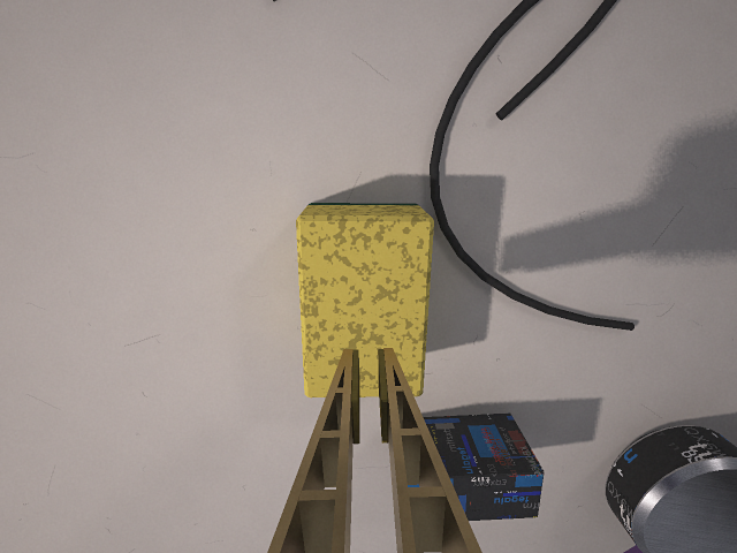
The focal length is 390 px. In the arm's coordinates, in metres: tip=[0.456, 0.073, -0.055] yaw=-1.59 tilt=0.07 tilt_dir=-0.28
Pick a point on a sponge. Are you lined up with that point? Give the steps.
Sponge: at (363, 289)
Spot straight below the gripper: (366, 328)
Gap right in the picture ≈ -0.001 m
Gap up in the picture ≈ 0.018 m
Picture right, in the arm's axes = (cos(yaw), sin(yaw)) = (cos(-1.59), sin(-1.59)) = (-0.019, -1.000)
Picture up, in the arm's axes = (-sin(yaw), cos(yaw)) = (1.000, -0.019)
Move = gap right × picture right + gap up × picture up = -0.001 × (-0.019, -1.000) + 0.018 × (1.000, -0.019) = (0.018, 0.001) m
Goal = tip + move = (0.456, 0.073) + (0.018, 0.001) = (0.474, 0.074) m
Length of the move = √(0.018² + 0.001²) = 0.018 m
Lined up (within 0.02 m)? 0.018 < 0.02, so yes
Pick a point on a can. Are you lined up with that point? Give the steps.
Can: at (677, 491)
Spot straight below the gripper: (366, 328)
Gap right in the picture ≈ 0.173 m
Gap up in the picture ≈ -0.111 m
Picture right, in the arm's axes = (cos(yaw), sin(yaw)) = (cos(-1.59), sin(-1.59)) = (-0.019, -1.000)
Picture up, in the arm's axes = (-sin(yaw), cos(yaw)) = (1.000, -0.019)
Move = gap right × picture right + gap up × picture up = 0.173 × (-0.019, -1.000) + (-0.111) × (1.000, -0.019) = (-0.114, -0.171) m
Goal = tip + move = (0.456, 0.073) + (-0.114, -0.171) = (0.342, -0.098) m
Length of the move = √((-0.114)² + (-0.171)²) = 0.206 m
Lined up (within 0.02 m)? 0.206 ≥ 0.02, so no
